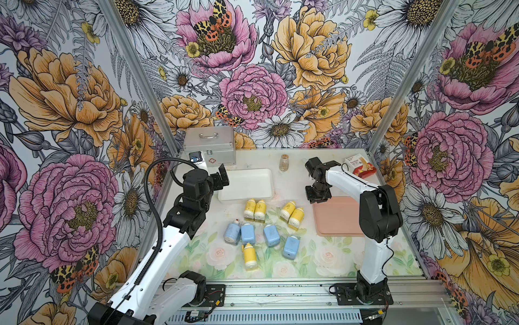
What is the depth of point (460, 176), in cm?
70.9
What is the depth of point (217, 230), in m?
0.917
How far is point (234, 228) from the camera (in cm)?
84.2
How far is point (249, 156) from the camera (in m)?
1.221
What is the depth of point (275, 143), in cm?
125.1
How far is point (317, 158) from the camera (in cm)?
83.5
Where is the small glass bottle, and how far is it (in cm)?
(284, 162), 111.6 cm
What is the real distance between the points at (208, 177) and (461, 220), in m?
0.858
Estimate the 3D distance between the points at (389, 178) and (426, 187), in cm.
25.6
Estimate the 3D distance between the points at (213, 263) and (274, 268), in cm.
24.7
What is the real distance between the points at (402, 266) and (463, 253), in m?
0.203
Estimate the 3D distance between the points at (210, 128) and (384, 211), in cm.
93.3
